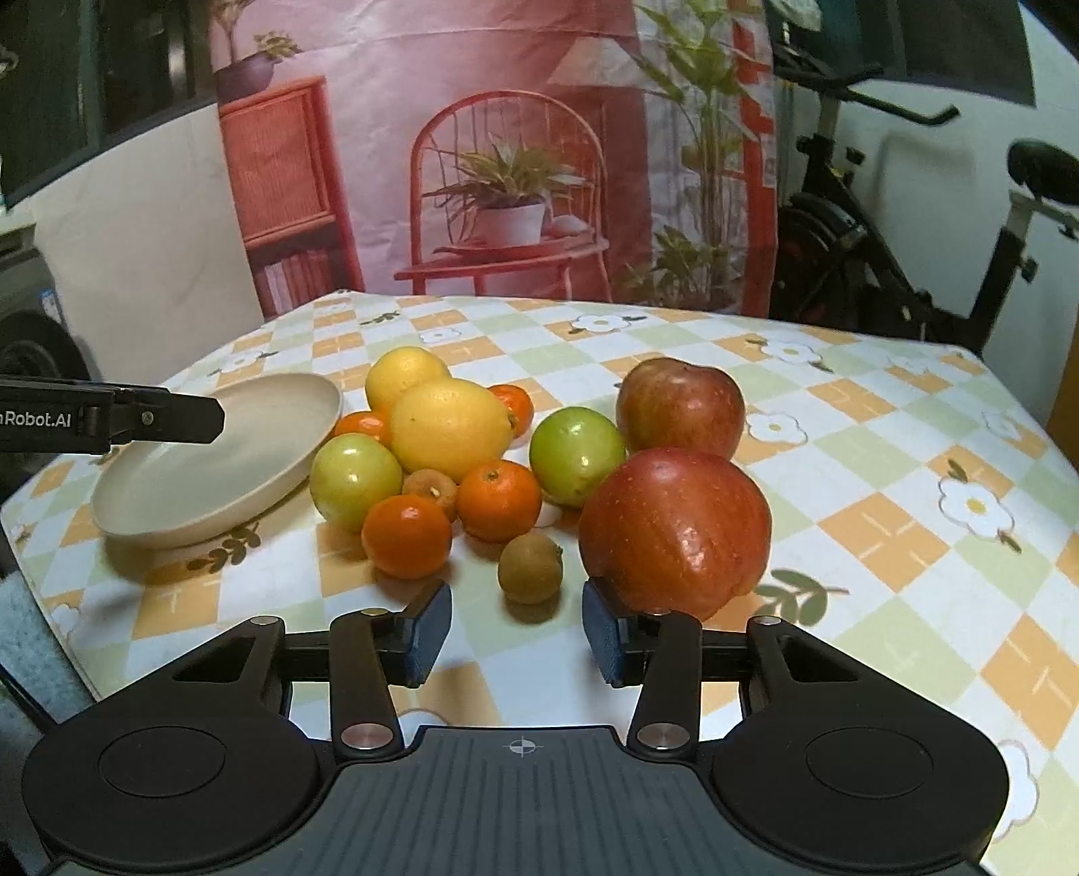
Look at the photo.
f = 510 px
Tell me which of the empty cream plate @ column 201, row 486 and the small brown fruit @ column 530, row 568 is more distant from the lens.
the empty cream plate
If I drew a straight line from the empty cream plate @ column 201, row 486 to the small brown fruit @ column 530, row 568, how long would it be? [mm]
241 millimeters
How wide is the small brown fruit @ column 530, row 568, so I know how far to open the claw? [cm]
2.6 centimeters
